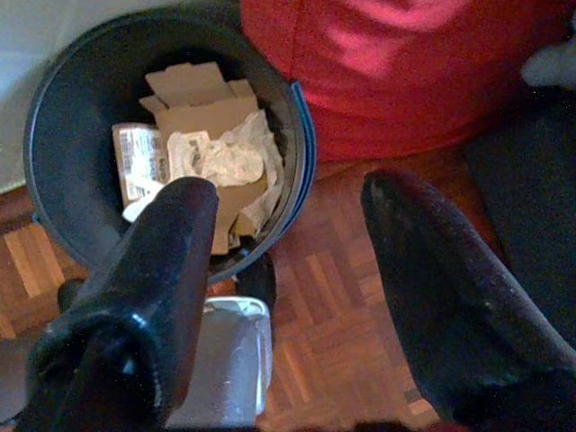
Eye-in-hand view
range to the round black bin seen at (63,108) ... 16 inches
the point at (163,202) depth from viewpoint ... 3 inches
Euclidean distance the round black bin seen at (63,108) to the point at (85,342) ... 17 inches
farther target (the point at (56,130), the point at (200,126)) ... the point at (200,126)
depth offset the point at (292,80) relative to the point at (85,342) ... 12 inches
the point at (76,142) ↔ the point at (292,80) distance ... 11 inches
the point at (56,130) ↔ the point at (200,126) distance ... 7 inches
